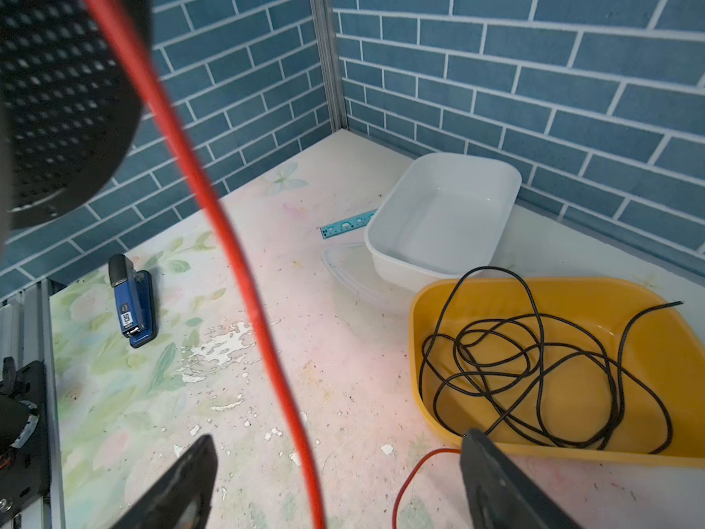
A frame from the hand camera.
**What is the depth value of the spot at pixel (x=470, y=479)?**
8.6 centimeters.

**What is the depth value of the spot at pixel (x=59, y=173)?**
11.0 centimeters.

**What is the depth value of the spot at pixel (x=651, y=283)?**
39.1 centimeters.

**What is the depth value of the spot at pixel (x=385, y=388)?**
34.1 centimeters.

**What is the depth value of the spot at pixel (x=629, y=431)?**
28.8 centimeters.

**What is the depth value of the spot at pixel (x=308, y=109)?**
75.9 centimeters.

